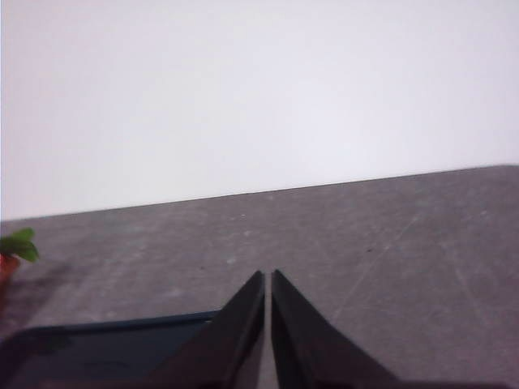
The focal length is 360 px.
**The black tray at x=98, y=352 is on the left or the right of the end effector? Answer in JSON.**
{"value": "left"}

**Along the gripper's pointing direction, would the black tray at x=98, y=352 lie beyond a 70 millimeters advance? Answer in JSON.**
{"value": true}

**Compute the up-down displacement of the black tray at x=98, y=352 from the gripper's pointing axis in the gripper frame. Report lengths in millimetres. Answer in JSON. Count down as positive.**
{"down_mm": 195}

